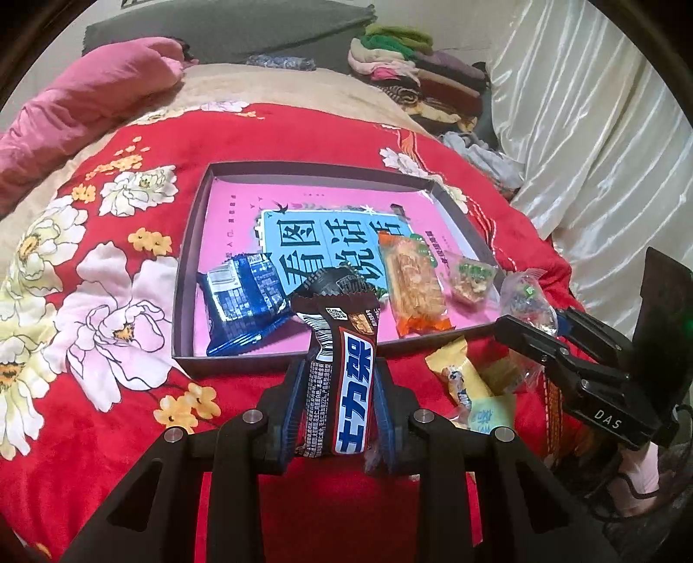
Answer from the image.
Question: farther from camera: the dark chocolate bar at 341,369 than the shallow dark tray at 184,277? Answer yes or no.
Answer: no

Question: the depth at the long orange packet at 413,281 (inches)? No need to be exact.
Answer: Maybe 8 in.

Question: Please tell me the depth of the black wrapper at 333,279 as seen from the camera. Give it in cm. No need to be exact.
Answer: Around 19 cm.

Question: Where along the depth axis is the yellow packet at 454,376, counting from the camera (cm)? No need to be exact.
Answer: 18 cm or so.

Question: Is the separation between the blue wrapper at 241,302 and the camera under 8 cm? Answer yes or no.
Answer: no

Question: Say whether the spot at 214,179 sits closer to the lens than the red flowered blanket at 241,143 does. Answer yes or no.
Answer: yes

